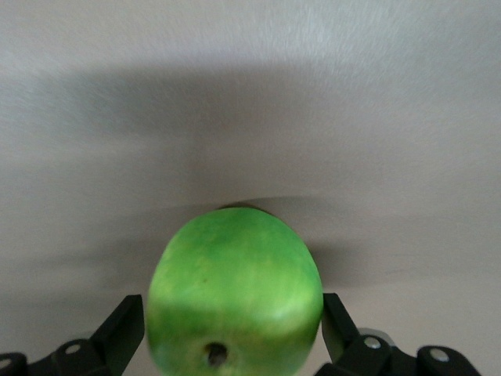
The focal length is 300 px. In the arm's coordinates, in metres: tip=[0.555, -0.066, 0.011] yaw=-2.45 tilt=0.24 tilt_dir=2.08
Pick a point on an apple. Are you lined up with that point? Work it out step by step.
Apple: pixel (236, 298)
Spot straight below the gripper: (235, 280)
Error right in the image ≈ 0.007 m
Error up in the image ≈ 0.036 m (measured in the arm's xy plane; from this camera angle, the point appears below the landing spot)
Image right, in the arm's axes = (cos(yaw), sin(yaw)) = (cos(-2.45), sin(-2.45)) = (-0.770, -0.638)
Image up, in the arm's axes = (-sin(yaw), cos(yaw)) = (0.638, -0.770)
Move = error right * image right + error up * image up = 0.007 * (-0.770, -0.638) + 0.036 * (0.638, -0.770) = (0.018, -0.032) m
New position = tip + move = (0.555, -0.066) + (0.018, -0.032) = (0.573, -0.098) m
Length of the move = sqrt(0.018^2 + (-0.032)^2) = 0.037 m
Lined up (within 0.02 m)? 0.037 >= 0.02, so no
